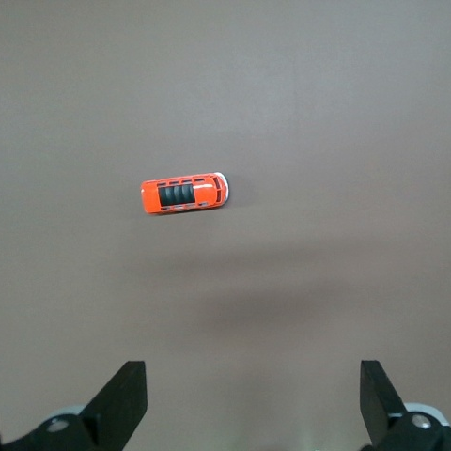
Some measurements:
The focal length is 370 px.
The lateral move that lines the hand up with the bus seen at 184,194 is 12.3cm to the left.
The bus seen at 184,194 lies ahead of the gripper tips, along the gripper axis, by 36.5cm.
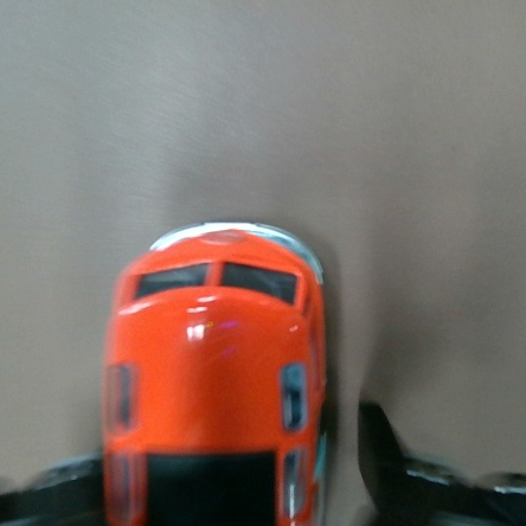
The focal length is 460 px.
The lateral move that lines the hand up with the bus seen at 217,391 is 0.4cm to the left.
